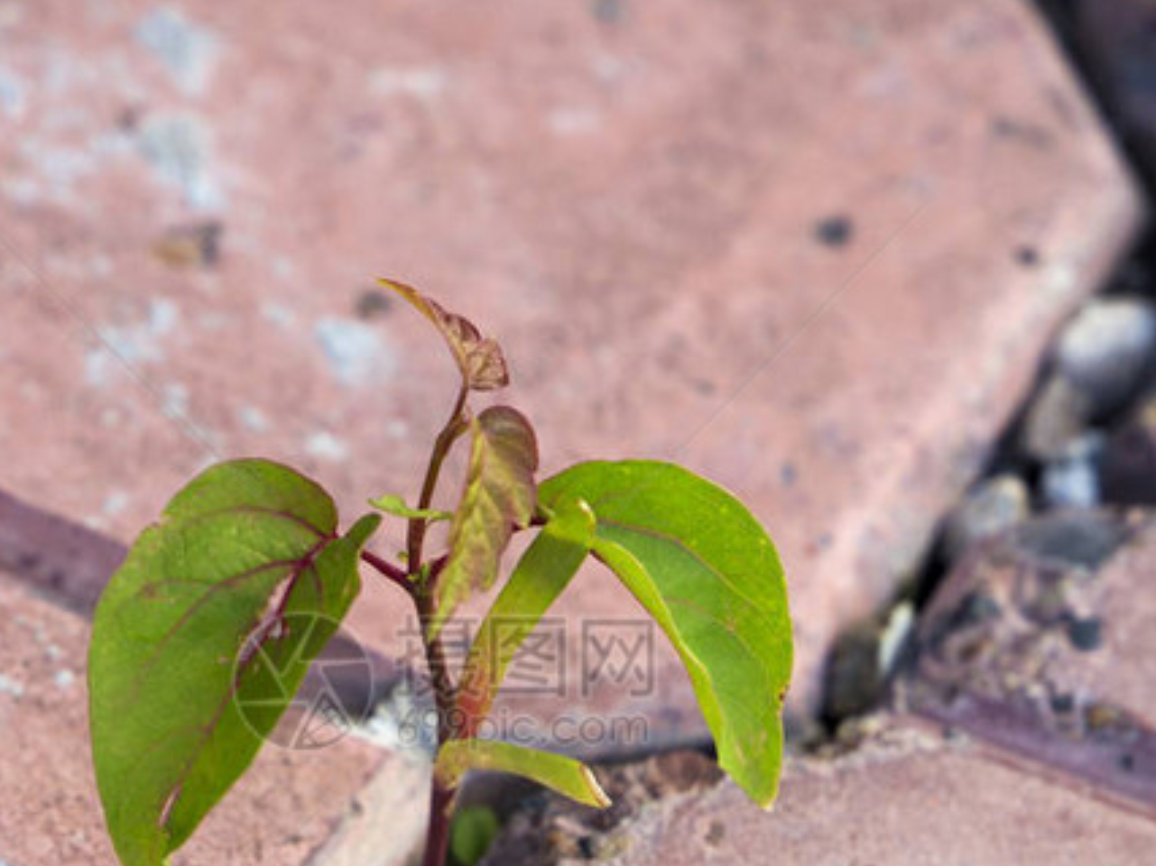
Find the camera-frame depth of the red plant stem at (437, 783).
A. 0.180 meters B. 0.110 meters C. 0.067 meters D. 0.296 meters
D.
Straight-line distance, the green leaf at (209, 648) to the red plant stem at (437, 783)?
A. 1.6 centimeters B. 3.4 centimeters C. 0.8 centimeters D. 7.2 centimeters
B.
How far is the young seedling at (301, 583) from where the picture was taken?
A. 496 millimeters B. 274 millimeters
B.
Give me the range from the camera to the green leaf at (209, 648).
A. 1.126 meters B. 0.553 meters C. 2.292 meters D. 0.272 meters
D.
